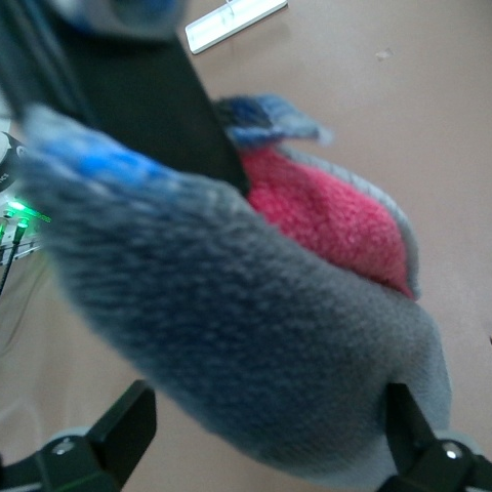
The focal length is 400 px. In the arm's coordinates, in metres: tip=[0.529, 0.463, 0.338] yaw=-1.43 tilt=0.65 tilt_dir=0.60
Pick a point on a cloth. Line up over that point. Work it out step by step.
Cloth: at (279, 345)
Going straight down, the gripper lands at: (274, 392)
Offset right in the picture: about 0.026 m
Offset up in the picture: about 0.004 m
Picture right, in the arm's axes = (cos(yaw), sin(yaw)) = (cos(-1.43), sin(-1.43)) = (0.140, -0.990)
Picture up, in the arm's axes = (-sin(yaw), cos(yaw)) = (0.990, 0.140)
Move = offset right * picture right + offset up * picture up = 0.026 * (0.140, -0.990) + 0.004 * (0.990, 0.140) = (0.008, -0.025) m
Goal = tip + move = (0.529, 0.463) + (0.008, -0.025) = (0.537, 0.438) m
Distance to move = sqrt(0.008^2 + (-0.025)^2) = 0.026 m
Already lined up (within 0.02 m)? 0.026 >= 0.02, so no
